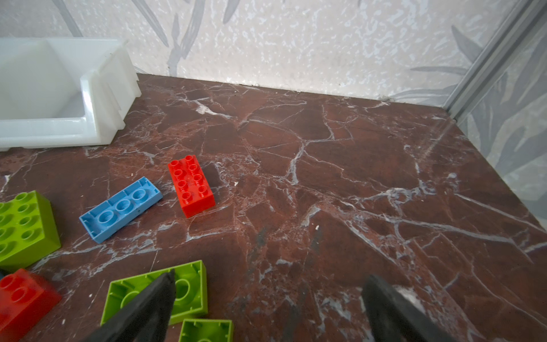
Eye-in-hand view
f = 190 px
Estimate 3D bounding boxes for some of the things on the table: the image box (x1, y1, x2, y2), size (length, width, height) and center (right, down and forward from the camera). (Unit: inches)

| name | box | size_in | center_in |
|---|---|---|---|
| blue toy brick | [80, 177, 163, 243] | [2.5, 1.5, 0.6] | [-5.8, 1.4, 7.4] |
| red toy brick | [168, 155, 215, 218] | [2.5, 1.2, 0.9] | [-3.5, 0.6, 8.2] |

